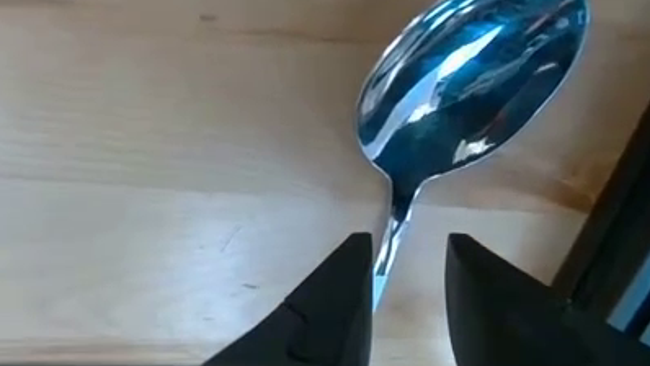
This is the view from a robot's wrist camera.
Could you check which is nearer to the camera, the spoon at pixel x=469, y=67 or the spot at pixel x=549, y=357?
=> That would be the spot at pixel x=549, y=357.
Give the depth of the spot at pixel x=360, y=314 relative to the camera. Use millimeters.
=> That's 76 millimeters.
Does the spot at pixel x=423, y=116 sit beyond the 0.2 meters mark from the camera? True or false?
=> false
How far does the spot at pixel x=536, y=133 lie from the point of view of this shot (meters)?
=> The depth is 0.10 meters.
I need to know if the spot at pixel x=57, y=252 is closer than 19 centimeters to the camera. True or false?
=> true
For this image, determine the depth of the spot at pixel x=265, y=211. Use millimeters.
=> 109 millimeters.
